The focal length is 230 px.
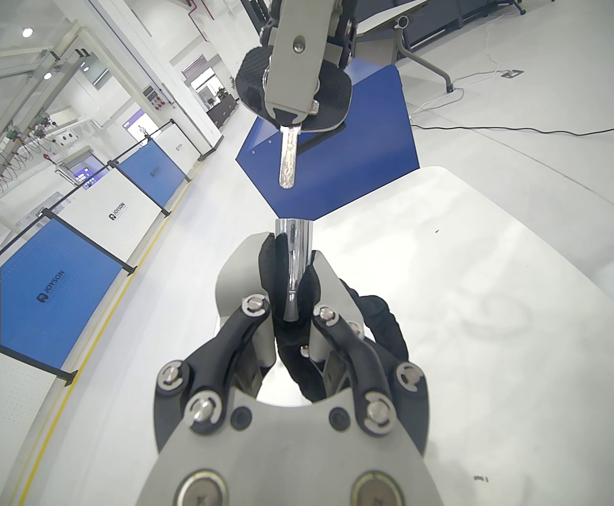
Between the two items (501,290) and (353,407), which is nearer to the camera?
(353,407)

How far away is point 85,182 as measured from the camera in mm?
3018

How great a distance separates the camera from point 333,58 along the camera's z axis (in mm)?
114

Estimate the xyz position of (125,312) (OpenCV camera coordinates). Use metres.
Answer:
(-1.807, 0.584, 2.394)

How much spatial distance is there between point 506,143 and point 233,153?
442.9cm

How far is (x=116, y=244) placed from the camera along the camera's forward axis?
10.326 ft

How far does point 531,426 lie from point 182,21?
7.516 m

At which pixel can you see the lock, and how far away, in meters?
[295,234], 0.109 meters

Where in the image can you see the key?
[288, 160]

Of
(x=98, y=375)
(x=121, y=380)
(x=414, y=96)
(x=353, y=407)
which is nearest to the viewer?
(x=353, y=407)

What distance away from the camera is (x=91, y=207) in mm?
2972

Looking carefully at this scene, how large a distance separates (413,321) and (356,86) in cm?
46.8

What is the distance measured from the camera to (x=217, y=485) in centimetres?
4.7

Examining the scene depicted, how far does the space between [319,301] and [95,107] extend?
706.3cm

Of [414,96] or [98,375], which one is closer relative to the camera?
[98,375]

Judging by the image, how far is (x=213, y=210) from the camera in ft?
9.856

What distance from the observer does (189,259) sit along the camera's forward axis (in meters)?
2.404

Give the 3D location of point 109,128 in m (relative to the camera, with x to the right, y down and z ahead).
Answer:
(-3.945, -2.767, 4.630)

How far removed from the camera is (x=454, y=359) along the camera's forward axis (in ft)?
0.863
